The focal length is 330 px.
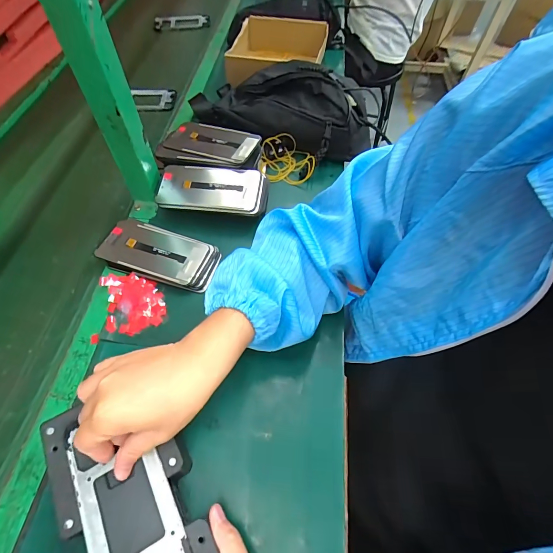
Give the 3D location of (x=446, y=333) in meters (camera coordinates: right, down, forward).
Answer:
(0.141, 0.048, 0.284)

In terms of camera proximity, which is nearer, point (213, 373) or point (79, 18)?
point (213, 373)

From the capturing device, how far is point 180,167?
20.20 inches

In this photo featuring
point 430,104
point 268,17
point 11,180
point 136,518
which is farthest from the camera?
point 430,104

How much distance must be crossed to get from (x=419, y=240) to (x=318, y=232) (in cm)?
11.3

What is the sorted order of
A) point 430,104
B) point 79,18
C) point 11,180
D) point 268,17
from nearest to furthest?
point 79,18 < point 11,180 < point 268,17 < point 430,104

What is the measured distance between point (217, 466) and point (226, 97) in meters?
0.63

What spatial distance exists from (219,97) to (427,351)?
2.039 feet

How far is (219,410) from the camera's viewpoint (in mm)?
366

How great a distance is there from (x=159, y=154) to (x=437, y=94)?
8.114 feet

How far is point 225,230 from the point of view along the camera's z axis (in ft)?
1.62

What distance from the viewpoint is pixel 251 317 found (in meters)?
0.31

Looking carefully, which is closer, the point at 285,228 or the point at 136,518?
the point at 136,518

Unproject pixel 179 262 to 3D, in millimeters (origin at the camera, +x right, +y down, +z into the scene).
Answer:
(-139, -19, 455)

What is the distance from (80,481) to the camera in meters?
0.29

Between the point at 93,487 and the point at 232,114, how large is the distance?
1.967ft

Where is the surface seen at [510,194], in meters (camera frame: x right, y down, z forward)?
(0.165, -0.058, 0.243)

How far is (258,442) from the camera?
0.36m

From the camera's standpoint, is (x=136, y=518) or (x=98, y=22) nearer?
(x=136, y=518)

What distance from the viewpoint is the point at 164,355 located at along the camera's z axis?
0.919 ft

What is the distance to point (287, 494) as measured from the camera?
1.095ft

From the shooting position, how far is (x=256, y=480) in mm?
339

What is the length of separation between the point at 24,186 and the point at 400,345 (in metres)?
0.66
